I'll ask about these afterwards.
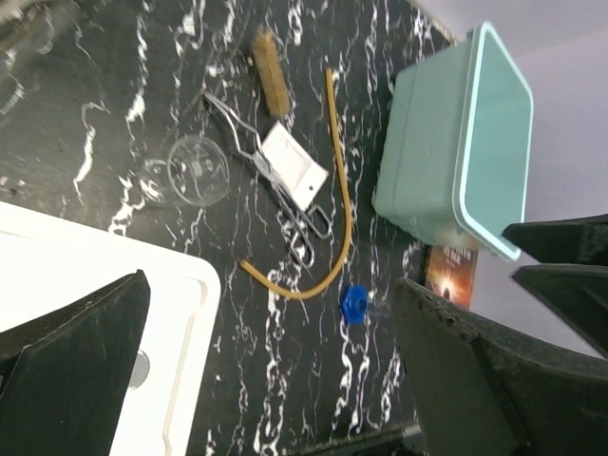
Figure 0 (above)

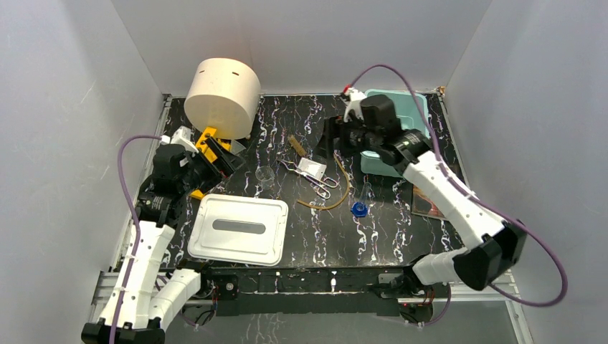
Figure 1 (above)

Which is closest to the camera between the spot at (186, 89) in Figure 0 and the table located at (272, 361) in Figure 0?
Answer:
the spot at (186, 89) in Figure 0
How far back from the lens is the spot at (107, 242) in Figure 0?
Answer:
33.3 centimetres
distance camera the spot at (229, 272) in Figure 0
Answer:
43.3 centimetres
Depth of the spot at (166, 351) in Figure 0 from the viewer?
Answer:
36.5 centimetres
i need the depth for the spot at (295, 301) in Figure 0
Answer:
50.0 centimetres
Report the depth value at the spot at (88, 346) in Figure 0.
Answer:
9.8 centimetres
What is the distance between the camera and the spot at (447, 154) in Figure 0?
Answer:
52.3 centimetres
